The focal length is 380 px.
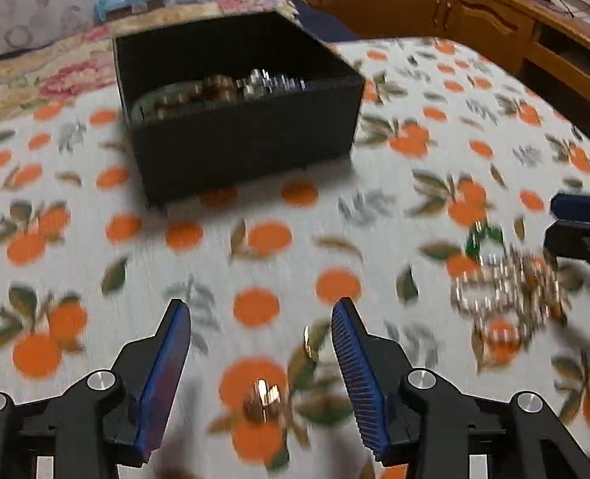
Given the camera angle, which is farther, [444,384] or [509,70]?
[509,70]

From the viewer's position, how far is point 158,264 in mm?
174

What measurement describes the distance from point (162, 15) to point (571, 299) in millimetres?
1397

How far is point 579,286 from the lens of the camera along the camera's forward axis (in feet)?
0.603

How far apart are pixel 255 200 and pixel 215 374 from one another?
0.098 m

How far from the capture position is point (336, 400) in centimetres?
14.2

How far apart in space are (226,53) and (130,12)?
1690 mm

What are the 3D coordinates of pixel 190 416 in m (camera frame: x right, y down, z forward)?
(-0.039, 0.070, 0.132)

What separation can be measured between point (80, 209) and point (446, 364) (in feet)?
0.680

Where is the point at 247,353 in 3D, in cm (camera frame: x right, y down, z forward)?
(-1.9, 4.8, 15.2)

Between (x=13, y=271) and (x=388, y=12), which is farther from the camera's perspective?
(x=388, y=12)

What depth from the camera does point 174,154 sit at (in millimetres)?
174

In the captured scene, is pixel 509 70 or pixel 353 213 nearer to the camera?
pixel 353 213

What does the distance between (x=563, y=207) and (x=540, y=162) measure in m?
0.098

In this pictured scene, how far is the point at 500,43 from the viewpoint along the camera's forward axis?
1.067m

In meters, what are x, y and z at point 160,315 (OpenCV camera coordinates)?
(-0.059, 0.035, 0.158)

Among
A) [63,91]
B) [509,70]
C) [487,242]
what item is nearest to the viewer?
[487,242]

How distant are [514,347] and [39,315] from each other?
231 mm

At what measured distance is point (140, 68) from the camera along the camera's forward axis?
0.777 feet

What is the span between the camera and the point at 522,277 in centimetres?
18.6

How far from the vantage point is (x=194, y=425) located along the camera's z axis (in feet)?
0.428

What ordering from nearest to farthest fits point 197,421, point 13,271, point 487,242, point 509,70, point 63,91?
point 197,421 < point 13,271 < point 487,242 < point 63,91 < point 509,70

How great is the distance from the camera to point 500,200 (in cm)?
22.2
